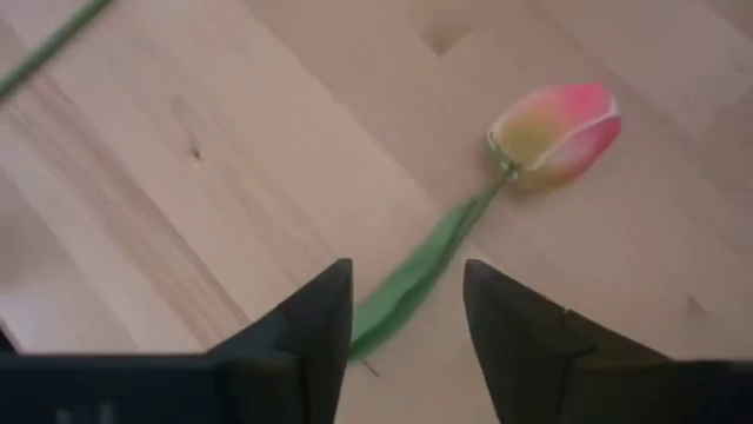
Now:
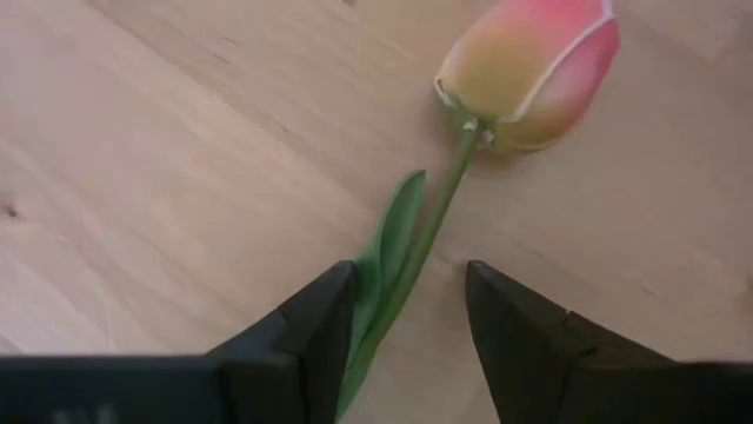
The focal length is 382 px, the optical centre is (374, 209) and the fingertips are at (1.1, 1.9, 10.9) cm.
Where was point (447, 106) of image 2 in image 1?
[492, 150]
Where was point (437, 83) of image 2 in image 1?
[488, 134]
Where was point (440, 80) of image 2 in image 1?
[491, 133]
